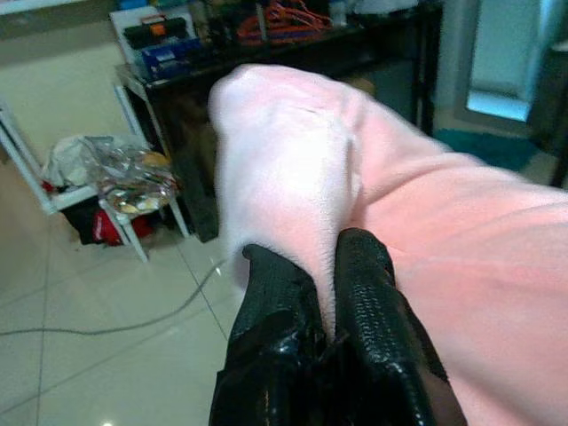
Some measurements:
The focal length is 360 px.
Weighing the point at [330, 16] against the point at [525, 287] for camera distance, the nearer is the point at [525, 287].
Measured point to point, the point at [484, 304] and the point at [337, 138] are 2 inches apart.
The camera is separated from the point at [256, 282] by 3 inches.
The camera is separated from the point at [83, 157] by 61 inches.
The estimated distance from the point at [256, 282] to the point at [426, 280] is 2 inches.
